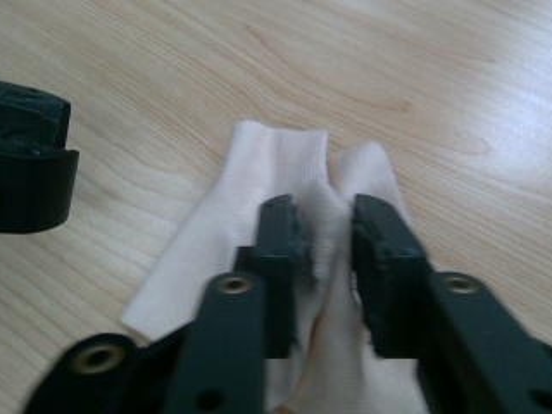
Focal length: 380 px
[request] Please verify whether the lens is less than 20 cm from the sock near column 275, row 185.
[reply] Yes
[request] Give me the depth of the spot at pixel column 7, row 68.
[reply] 18.2 cm
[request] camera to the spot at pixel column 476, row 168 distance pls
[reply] 16.0 cm
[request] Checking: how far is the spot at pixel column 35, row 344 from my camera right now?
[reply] 12.2 cm
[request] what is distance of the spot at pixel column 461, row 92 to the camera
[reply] 18.3 cm
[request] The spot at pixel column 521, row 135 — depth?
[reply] 17.1 cm
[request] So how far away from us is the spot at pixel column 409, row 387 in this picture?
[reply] 9.2 cm
